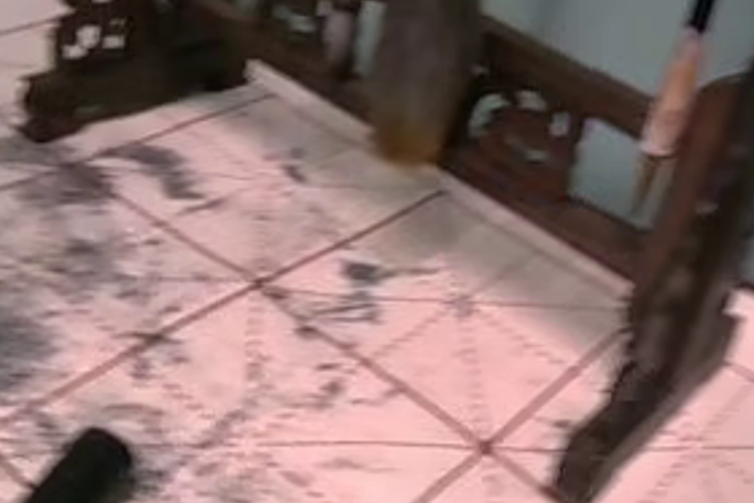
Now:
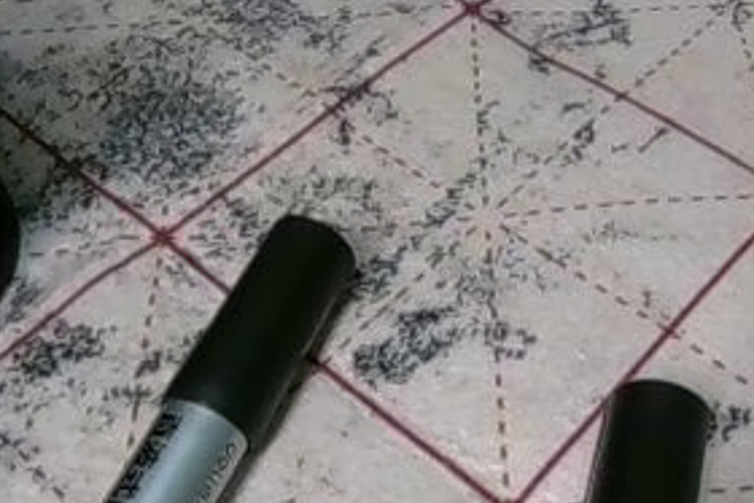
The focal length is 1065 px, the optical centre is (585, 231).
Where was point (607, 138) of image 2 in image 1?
[349, 393]
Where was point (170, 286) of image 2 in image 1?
out of view
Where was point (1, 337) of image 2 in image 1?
out of view
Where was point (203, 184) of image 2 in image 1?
[15, 398]
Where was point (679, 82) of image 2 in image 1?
[412, 355]
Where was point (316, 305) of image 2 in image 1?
[99, 500]
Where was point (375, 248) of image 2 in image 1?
[150, 461]
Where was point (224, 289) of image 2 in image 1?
[23, 482]
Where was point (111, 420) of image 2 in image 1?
out of view
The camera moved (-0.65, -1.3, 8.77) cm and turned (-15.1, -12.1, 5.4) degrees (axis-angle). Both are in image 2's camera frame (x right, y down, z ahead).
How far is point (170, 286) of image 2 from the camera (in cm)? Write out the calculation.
In image 1: out of view, so can't triangulate
Estimated depth ≈ 22.3 cm
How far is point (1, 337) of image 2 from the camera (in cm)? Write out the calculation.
In image 1: out of view, so can't triangulate
Estimated depth ≈ 21.3 cm
